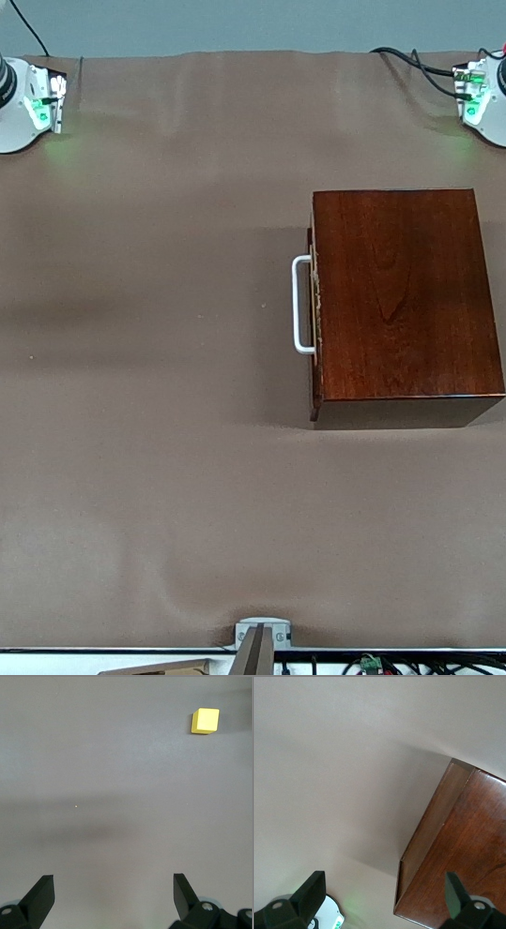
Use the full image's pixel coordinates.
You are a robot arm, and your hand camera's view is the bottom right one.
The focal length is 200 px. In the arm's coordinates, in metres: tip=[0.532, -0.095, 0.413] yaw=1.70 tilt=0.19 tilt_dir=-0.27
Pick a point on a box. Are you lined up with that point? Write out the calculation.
Box: pixel (490, 850)
Where the gripper would land: (405, 788)
Gap right in the image ≈ 0.165 m
Gap up in the image ≈ -0.080 m
Image right, in the arm's axes = (cos(yaw), sin(yaw)) = (cos(1.70), sin(1.70)) = (-0.129, 0.992)
Image up, in the arm's axes = (-sin(yaw), cos(yaw)) = (-0.992, -0.129)
Move = gap right * image right + gap up * image up = 0.165 * (-0.129, 0.992) + (-0.080) * (-0.992, -0.129) = (0.058, 0.174) m
New position = tip + move = (0.532, -0.095) + (0.058, 0.174) = (0.590, 0.079) m
Length of the move = sqrt(0.058^2 + 0.174^2) = 0.183 m
Lined up (within 0.02 m)? 0.183 >= 0.02, so no
